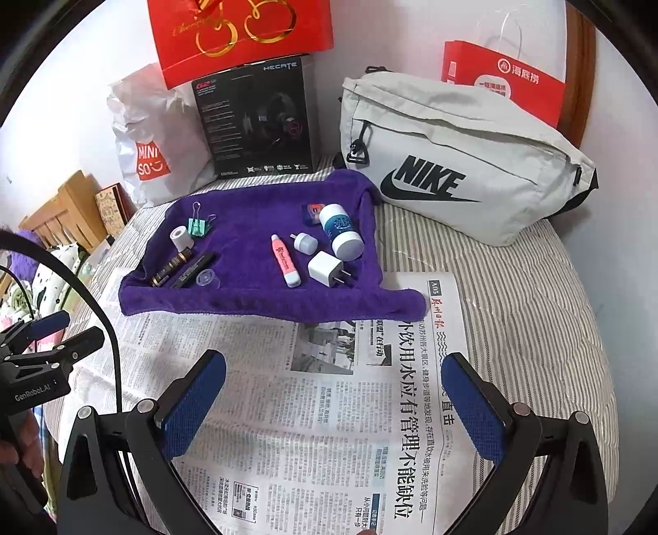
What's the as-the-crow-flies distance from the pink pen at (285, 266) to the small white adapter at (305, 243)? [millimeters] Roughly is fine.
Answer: 37 mm
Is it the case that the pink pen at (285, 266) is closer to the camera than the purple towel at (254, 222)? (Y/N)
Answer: Y
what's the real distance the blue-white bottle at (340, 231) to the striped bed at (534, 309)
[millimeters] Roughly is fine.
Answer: 269 mm
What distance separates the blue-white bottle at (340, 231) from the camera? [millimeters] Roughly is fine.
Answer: 289 mm
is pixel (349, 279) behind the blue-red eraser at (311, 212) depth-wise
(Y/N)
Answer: N
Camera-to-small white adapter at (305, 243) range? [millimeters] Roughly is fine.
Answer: 302 mm
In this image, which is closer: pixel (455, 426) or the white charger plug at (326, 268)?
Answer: pixel (455, 426)
